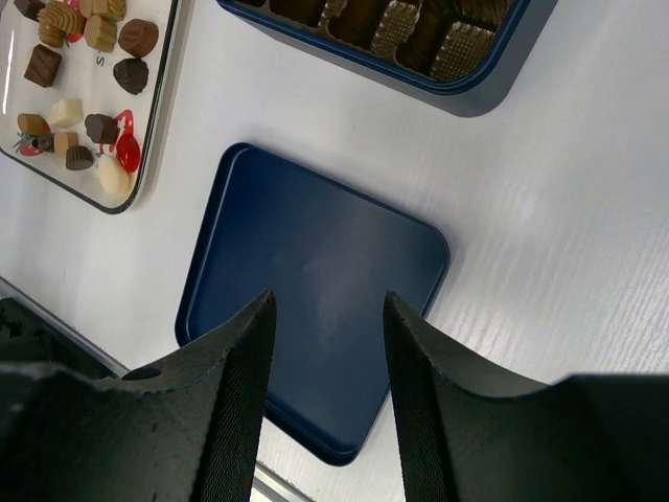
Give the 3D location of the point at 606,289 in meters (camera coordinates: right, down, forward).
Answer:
(0.140, 0.020, 0.209)

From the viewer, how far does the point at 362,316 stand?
276 millimetres

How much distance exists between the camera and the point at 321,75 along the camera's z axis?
0.901 feet

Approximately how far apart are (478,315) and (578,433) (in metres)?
0.216

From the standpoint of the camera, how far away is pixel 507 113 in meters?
0.224

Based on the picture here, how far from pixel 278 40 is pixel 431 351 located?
0.259 m

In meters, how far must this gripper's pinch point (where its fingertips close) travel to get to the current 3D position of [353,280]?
0.128

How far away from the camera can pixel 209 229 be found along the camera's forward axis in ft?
1.084

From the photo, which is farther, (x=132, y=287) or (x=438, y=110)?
(x=132, y=287)

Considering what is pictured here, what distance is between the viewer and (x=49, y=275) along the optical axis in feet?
1.491

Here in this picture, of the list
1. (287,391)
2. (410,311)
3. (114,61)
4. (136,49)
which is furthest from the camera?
(114,61)

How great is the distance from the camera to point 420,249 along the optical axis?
0.829ft

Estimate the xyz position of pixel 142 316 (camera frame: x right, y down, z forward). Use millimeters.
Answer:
(-183, 62, 385)

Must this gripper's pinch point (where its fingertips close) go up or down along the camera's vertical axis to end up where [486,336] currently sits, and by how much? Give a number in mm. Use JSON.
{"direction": "down", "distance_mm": 32}

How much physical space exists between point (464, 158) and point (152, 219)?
273mm

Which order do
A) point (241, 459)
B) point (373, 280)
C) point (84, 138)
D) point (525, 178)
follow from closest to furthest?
point (241, 459), point (525, 178), point (373, 280), point (84, 138)

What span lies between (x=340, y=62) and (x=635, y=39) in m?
0.151

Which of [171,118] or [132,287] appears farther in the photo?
[132,287]

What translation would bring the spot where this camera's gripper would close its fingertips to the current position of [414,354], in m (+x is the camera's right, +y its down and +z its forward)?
(0.020, 0.005, -0.059)

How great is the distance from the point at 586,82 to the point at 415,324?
0.583ft

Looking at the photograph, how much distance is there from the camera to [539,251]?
0.729 ft

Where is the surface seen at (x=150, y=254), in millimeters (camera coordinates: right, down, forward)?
(-170, 4, 372)

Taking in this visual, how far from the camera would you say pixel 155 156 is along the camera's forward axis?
0.356m

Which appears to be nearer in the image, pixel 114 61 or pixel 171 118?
pixel 171 118

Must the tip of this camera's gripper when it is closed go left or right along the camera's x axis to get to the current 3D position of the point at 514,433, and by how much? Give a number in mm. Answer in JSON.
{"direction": "right", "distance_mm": 24}

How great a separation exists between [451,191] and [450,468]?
7.71 inches

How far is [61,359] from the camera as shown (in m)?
0.437
